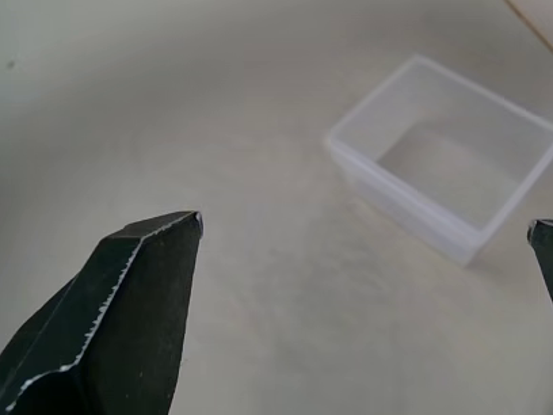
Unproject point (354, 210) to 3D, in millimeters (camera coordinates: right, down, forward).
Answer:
(44, 2, 297)

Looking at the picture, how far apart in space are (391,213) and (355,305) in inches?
2.12

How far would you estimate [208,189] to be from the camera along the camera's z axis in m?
0.317

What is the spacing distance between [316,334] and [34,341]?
21.1 cm

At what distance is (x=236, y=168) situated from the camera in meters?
0.321

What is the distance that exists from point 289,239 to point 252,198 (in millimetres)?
34

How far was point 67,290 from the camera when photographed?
70mm

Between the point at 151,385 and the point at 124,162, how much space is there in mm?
272

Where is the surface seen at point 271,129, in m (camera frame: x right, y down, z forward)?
(-0.003, -0.049, 0.332)

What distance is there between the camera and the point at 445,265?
0.271 meters

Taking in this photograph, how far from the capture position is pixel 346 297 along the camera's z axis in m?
0.272

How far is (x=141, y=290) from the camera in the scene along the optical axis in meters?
0.075

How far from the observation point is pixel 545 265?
0.319 ft

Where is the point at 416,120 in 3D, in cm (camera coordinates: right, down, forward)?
(8.5, -5.3, 31.4)

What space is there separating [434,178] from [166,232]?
233 mm

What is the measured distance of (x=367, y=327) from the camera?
262mm

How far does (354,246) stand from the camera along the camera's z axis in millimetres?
286
